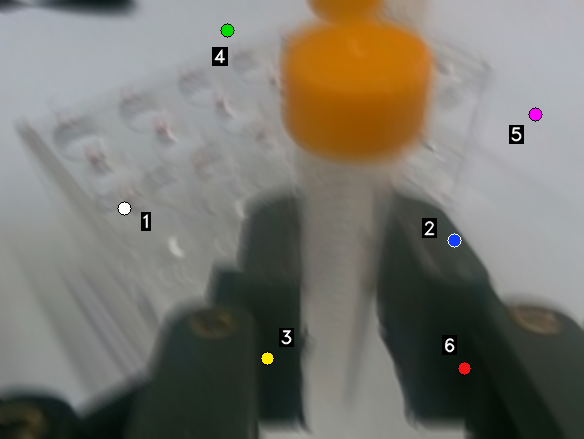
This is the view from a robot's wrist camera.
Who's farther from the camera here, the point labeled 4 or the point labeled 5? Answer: the point labeled 4
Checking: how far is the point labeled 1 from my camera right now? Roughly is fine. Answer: ~158 millimetres
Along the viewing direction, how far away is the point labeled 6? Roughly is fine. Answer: ~77 millimetres
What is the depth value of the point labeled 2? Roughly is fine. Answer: ~81 millimetres
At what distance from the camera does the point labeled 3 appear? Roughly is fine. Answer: ~74 millimetres
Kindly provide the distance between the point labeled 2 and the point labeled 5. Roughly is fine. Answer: ~259 millimetres
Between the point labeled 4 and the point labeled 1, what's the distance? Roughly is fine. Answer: ~259 millimetres
